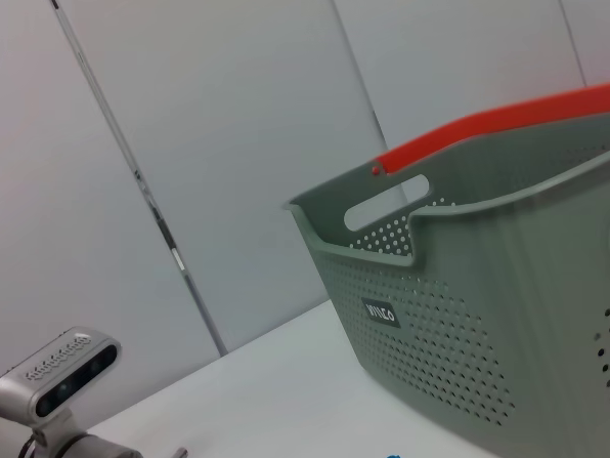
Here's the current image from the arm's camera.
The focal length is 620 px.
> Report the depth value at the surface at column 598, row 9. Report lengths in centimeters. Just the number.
54.5
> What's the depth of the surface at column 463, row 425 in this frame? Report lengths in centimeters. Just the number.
46.1
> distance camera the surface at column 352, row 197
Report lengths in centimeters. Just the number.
67.3
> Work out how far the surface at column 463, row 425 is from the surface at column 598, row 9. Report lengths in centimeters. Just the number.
37.4
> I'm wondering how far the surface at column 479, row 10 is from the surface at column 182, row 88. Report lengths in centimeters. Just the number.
39.7
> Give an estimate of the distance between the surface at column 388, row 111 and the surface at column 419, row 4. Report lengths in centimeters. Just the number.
17.9
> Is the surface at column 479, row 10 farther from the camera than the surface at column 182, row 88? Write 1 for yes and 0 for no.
0
